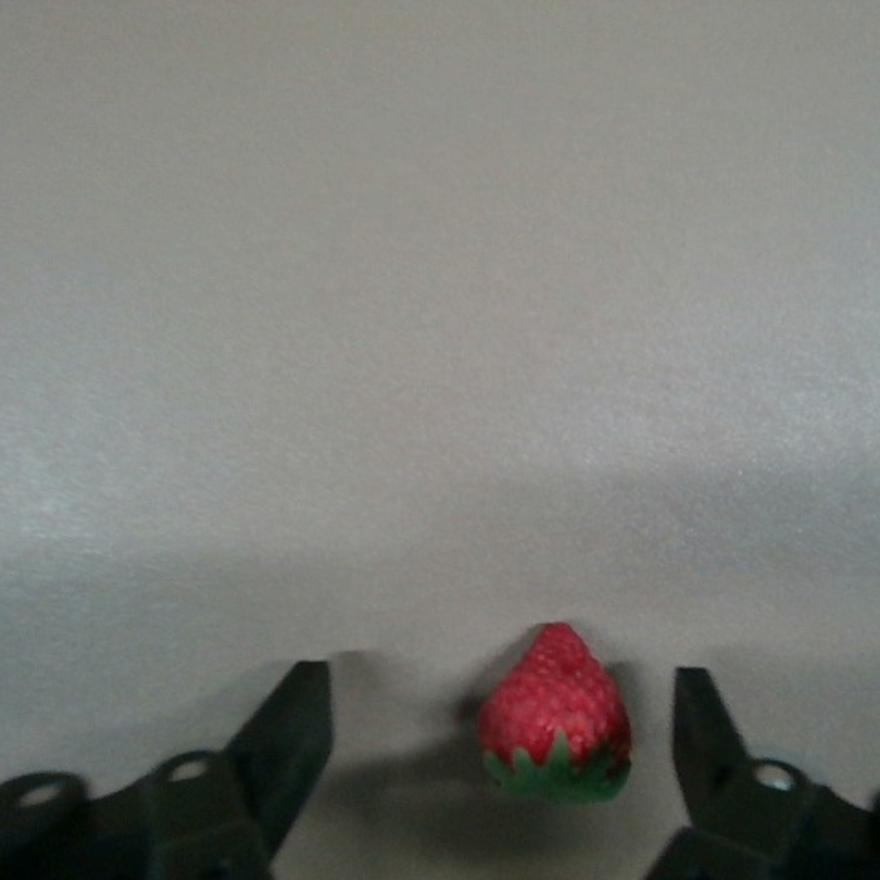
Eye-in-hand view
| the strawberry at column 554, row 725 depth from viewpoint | 0.14 m |
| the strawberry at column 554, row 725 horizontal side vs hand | right |
